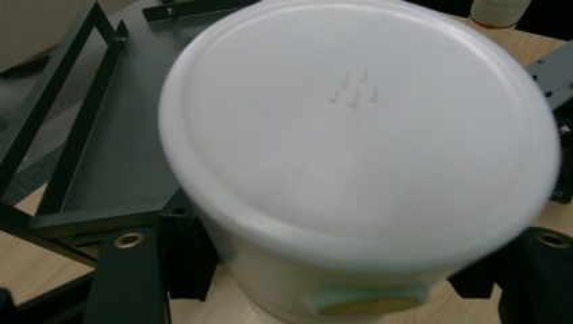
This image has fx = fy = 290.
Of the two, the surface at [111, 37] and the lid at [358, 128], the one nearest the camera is the lid at [358, 128].
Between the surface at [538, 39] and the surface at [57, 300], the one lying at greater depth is the surface at [538, 39].
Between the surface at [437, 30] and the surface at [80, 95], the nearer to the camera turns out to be the surface at [437, 30].
